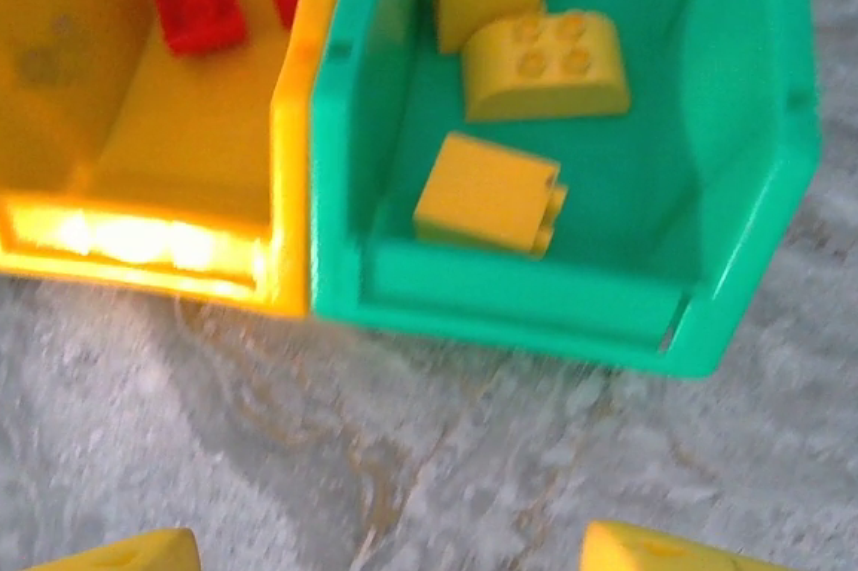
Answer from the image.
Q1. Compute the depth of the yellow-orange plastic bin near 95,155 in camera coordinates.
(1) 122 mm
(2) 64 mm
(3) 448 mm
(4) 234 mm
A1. 4

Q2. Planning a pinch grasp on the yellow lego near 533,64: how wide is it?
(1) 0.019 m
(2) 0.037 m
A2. 2

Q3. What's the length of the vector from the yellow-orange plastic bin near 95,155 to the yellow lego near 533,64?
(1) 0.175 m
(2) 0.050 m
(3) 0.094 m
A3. 1

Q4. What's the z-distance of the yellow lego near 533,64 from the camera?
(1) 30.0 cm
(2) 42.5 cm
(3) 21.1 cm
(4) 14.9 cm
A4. 3

